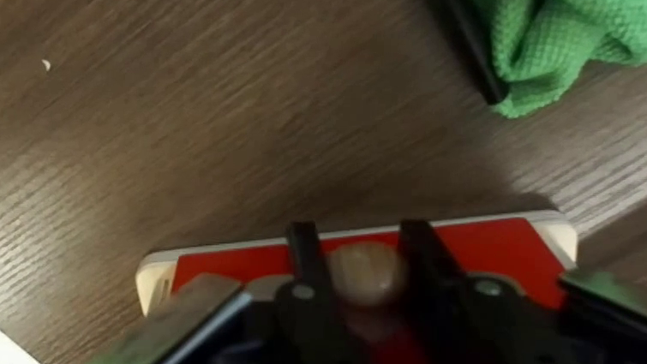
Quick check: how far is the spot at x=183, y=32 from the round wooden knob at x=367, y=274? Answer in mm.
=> 89 millimetres
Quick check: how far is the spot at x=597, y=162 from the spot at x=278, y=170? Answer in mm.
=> 101 millimetres
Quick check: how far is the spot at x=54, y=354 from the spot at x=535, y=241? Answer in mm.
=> 180 millimetres
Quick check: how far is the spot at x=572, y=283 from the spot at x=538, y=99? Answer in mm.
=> 68 millimetres
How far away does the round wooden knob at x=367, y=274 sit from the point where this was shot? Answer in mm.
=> 161 millimetres
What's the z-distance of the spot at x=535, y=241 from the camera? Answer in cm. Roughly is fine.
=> 19 centimetres
